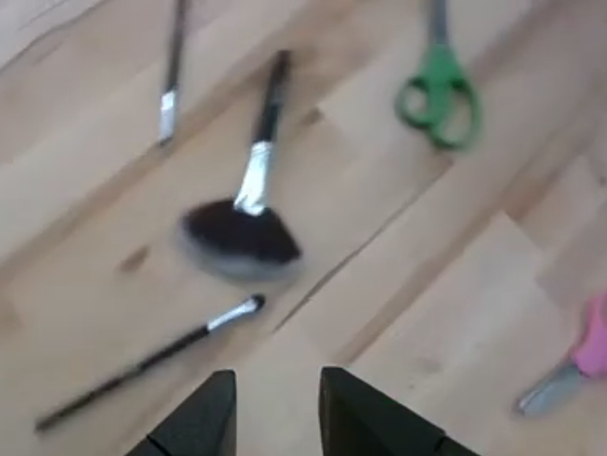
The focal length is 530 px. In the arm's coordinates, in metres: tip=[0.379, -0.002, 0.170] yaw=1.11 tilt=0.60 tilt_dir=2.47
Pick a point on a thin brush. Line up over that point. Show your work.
Thin brush: at (252, 306)
Where the gripper would land: (203, 411)
Offset right in the image ≈ 0.027 m
Offset up in the image ≈ 0.059 m
Image right, in the arm's axes = (cos(yaw), sin(yaw)) = (cos(1.11), sin(1.11)) = (0.445, 0.896)
Image up, in the arm's axes = (-sin(yaw), cos(yaw)) = (-0.896, 0.445)
Move = offset right · image right + offset up · image up = 0.027 · (0.445, 0.896) + 0.059 · (-0.896, 0.445) = (-0.041, 0.050) m
Goal = tip + move = (0.379, -0.002) + (-0.041, 0.050) = (0.338, 0.048) m
Distance to move = √((-0.041)² + 0.050²) = 0.065 m
Lined up already (within 0.02 m)? 0.065 ≥ 0.02, so no
